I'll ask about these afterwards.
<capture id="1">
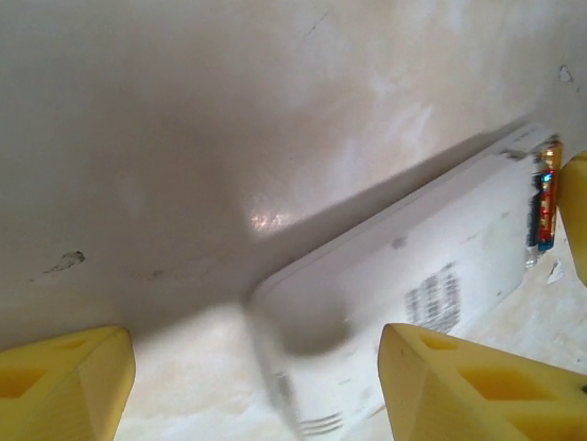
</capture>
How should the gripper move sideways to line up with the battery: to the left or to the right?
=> Right
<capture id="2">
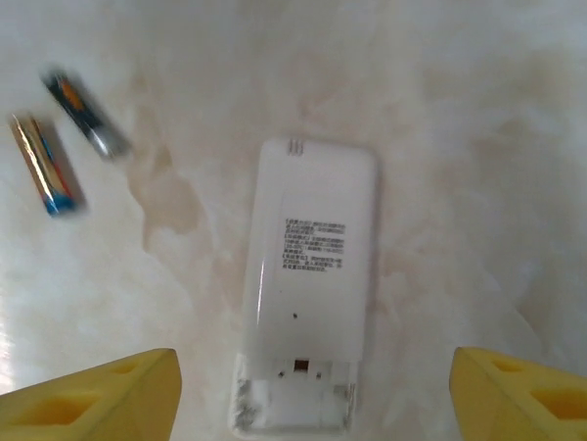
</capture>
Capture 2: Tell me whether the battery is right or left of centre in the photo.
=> Left
